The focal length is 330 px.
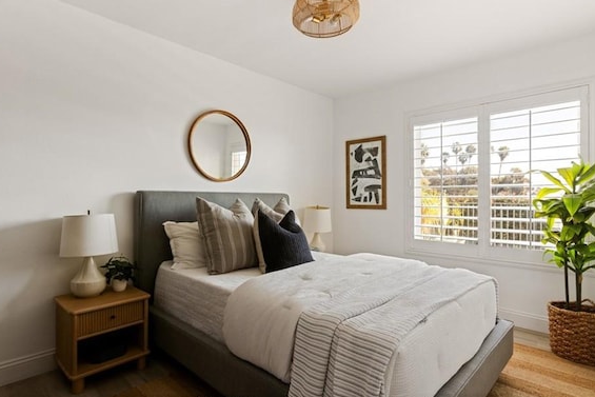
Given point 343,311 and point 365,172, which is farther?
point 365,172

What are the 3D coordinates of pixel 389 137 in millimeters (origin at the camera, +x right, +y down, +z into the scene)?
(1075, -721, 3878)

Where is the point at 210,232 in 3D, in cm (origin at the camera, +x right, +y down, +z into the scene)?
(-64, 24, 237)

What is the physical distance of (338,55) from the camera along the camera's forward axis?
3037mm

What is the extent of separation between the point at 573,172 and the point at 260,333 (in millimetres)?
2576

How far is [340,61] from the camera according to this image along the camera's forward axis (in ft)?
10.4

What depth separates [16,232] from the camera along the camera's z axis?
2021 mm

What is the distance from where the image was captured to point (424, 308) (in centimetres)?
153

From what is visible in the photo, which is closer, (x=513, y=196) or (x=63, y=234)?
(x=63, y=234)

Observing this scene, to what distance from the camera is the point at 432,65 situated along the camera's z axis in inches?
130

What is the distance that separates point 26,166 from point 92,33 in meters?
1.06

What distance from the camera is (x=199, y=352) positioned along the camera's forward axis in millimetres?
1901

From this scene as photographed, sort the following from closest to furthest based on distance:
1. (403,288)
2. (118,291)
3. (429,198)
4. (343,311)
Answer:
(343,311) < (403,288) < (118,291) < (429,198)

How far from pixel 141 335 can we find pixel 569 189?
3.34 metres

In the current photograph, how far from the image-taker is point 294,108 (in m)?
3.91

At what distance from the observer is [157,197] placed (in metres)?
2.57

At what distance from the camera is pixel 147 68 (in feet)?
8.55

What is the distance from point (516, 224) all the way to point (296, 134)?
242cm

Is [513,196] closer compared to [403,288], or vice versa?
[403,288]

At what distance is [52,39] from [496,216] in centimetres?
388

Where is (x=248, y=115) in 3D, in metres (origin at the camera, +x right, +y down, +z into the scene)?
(-0.52, -0.87, 3.38)

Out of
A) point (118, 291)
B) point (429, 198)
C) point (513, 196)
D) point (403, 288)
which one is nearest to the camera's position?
point (403, 288)

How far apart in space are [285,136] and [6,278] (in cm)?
276
